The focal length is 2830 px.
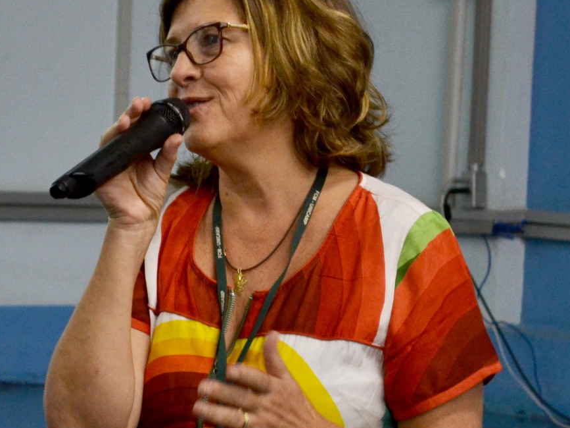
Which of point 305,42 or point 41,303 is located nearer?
point 305,42

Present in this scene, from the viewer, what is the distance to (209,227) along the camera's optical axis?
342 cm

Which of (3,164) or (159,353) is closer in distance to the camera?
(159,353)

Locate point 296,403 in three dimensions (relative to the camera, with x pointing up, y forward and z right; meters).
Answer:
(-0.18, 2.73, 0.01)

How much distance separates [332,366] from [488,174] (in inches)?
284

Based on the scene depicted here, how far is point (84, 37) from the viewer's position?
35.5 ft

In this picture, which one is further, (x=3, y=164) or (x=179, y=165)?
(x=3, y=164)

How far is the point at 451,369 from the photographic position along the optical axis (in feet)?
10.0

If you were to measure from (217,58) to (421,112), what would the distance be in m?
7.76

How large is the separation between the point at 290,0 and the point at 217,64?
0.11m

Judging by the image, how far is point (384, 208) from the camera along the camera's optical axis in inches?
127

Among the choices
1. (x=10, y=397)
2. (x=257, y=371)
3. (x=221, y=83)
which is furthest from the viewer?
(x=10, y=397)

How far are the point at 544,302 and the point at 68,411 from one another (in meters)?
6.91

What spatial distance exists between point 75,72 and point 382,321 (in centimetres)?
776

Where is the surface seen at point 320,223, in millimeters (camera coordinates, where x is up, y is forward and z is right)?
(-11, 3280, 41)

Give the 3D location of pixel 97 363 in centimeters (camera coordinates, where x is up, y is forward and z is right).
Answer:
(-17, 317, -21)

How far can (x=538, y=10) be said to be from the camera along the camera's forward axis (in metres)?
10.2

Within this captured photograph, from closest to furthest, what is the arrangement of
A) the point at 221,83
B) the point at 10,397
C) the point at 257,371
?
the point at 257,371 < the point at 221,83 < the point at 10,397

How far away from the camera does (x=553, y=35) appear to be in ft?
33.2

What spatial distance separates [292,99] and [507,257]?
7022 millimetres

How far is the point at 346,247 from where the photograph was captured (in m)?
3.18

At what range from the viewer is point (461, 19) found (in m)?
10.4

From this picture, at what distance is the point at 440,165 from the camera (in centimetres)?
1071
